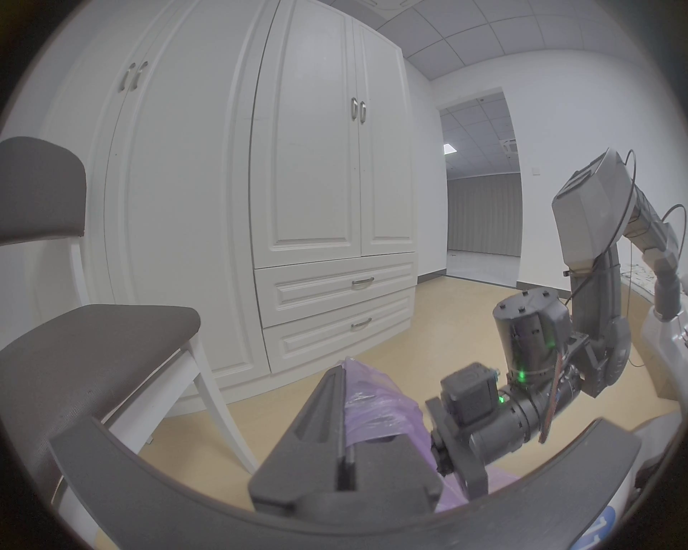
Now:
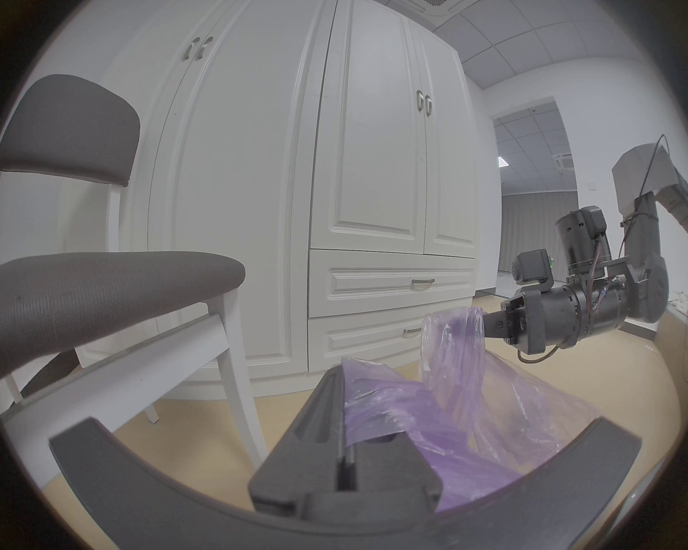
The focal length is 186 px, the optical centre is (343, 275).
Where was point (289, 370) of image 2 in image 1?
[254, 375]
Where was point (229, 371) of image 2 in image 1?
[204, 388]
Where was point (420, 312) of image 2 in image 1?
[364, 307]
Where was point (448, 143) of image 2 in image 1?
[383, 147]
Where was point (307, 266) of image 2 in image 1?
[254, 284]
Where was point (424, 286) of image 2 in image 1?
[364, 285]
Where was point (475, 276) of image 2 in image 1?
[416, 267]
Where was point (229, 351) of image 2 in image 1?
[200, 374]
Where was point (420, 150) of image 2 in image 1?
[354, 159]
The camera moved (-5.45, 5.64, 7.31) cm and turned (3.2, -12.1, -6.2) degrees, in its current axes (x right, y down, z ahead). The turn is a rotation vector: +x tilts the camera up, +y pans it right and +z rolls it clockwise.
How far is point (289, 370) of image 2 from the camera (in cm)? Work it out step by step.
Same point in image 1: (254, 375)
Lens distortion: too large to triangulate
Estimated depth: about 49.1 cm
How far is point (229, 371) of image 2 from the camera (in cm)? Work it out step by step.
Same point in image 1: (204, 388)
Lens distortion: too large to triangulate
Estimated depth: about 17.4 cm
